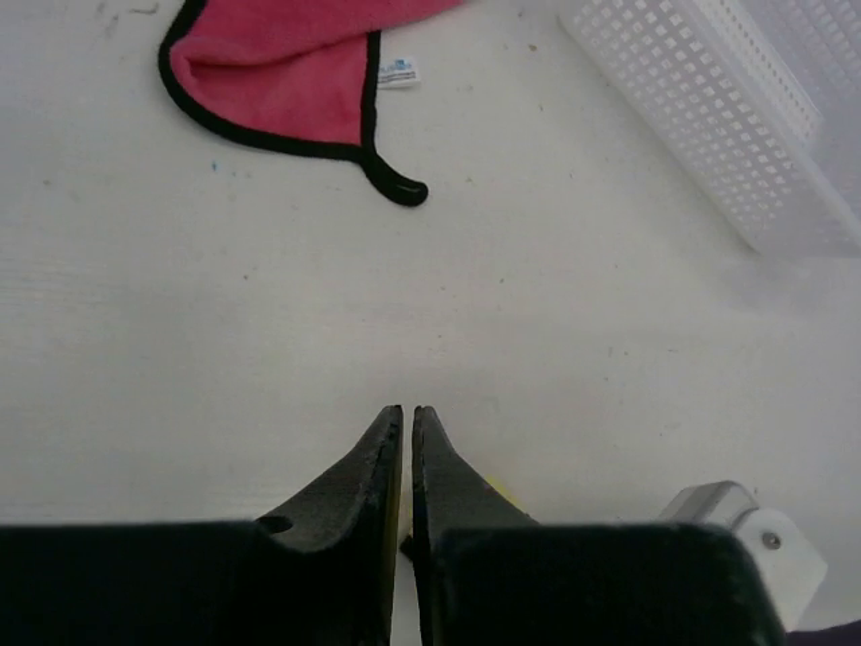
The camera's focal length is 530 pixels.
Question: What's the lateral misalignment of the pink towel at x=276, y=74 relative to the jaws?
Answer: 8.4cm to the left

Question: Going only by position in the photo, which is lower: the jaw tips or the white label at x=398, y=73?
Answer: the jaw tips

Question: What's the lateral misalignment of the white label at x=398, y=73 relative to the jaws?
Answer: 1.6cm to the left

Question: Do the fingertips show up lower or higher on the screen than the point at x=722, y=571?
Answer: higher

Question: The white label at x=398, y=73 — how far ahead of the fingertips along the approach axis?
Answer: ~26.7cm

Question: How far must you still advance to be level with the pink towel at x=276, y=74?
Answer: ~22.9cm

